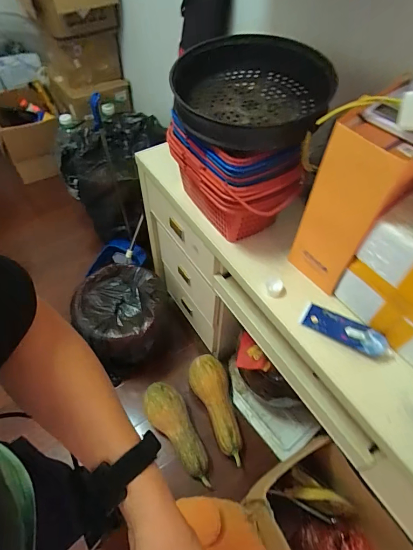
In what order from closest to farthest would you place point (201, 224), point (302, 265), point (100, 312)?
point (302, 265)
point (201, 224)
point (100, 312)

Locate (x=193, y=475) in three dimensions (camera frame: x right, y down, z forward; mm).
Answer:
(-42, 659, 1133)

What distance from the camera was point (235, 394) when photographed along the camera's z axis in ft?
4.288

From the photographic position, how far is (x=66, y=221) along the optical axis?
1.748m

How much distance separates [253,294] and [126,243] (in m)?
0.943

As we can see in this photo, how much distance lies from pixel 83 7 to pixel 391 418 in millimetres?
1705

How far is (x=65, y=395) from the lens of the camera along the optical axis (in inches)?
12.36

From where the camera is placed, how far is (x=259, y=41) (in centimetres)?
73.6

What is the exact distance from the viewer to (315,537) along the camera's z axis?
972mm

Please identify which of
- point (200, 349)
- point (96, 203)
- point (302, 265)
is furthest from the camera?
point (96, 203)

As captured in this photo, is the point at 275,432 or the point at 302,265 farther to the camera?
the point at 275,432

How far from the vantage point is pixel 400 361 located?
636 mm

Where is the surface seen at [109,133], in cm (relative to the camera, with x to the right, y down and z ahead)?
(-42.9, -62.9, 151.8)

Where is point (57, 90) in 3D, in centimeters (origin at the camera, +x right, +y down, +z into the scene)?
(-72.6, -90.4, 167.6)

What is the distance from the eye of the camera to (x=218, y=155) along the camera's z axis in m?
0.653

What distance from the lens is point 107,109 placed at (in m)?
1.616

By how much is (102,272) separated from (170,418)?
0.571 metres

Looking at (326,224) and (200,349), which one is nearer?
(326,224)

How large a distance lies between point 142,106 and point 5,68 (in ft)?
2.731

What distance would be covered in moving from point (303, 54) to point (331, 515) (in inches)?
48.78

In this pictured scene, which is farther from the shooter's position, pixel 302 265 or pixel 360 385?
pixel 302 265

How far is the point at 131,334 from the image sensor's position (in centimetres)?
114.8

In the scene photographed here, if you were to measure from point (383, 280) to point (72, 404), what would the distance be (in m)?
0.522
